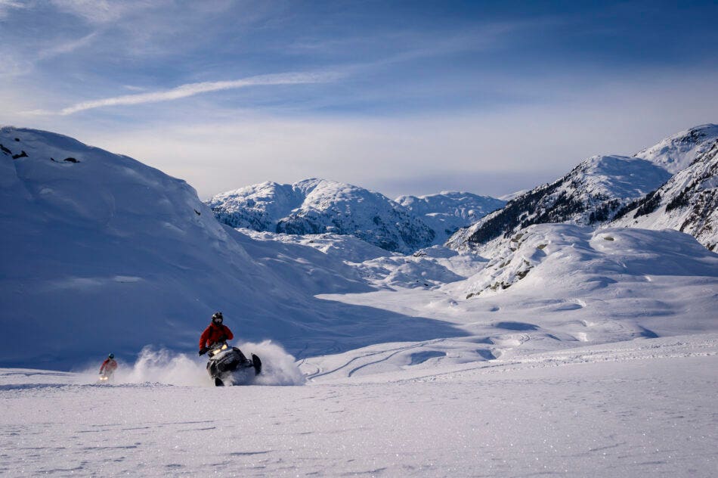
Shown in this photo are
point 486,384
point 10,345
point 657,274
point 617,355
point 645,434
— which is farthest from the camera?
point 657,274

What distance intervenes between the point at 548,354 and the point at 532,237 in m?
43.5

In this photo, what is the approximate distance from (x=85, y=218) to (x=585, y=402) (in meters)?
35.6

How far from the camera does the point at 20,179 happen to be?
107 feet

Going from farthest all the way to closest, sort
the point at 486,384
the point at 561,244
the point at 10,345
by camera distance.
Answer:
the point at 561,244 → the point at 10,345 → the point at 486,384

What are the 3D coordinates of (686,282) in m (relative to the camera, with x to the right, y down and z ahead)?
(30.73, 4.08, 40.72)

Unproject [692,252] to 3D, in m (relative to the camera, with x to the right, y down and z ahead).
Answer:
(39.08, 1.55, 50.84)

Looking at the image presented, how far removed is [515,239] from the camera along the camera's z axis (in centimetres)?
6569

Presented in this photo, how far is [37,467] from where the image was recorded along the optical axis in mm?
4004

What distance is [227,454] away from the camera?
4547 mm

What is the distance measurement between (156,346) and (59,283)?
7038 mm

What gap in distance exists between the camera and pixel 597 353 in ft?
53.4

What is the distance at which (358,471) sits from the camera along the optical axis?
409 cm

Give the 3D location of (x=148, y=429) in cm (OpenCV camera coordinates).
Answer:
(-273, 246, 562)

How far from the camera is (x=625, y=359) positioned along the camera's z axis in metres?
13.6

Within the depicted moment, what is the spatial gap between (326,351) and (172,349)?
1005 cm

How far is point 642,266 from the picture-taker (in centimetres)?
4578

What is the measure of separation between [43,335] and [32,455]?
22.9 m

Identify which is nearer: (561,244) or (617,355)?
(617,355)

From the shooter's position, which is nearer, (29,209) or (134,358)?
(134,358)

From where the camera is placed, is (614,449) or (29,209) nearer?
(614,449)

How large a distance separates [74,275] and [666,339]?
32.2m

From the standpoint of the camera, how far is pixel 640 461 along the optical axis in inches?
170
